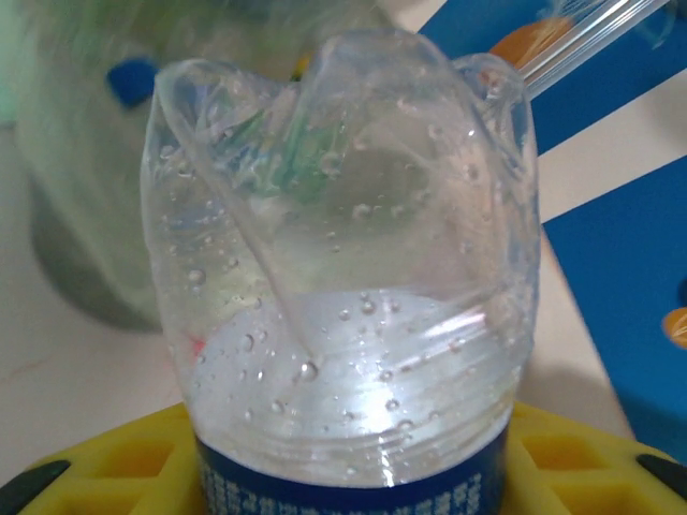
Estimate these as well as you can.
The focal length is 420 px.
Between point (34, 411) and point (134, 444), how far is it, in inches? 13.5 inches
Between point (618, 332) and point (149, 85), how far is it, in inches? 28.4 inches
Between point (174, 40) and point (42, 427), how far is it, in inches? 12.9 inches
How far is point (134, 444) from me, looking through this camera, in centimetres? 7.1 centimetres
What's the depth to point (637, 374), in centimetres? 64.7 centimetres
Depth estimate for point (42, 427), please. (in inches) 12.9 inches
